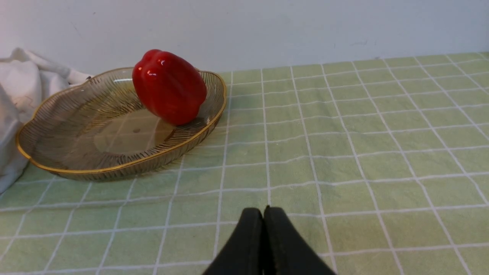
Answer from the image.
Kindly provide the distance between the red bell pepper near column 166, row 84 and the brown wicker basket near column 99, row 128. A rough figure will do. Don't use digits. five inches
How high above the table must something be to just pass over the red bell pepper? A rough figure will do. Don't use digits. four inches
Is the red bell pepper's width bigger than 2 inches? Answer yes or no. yes
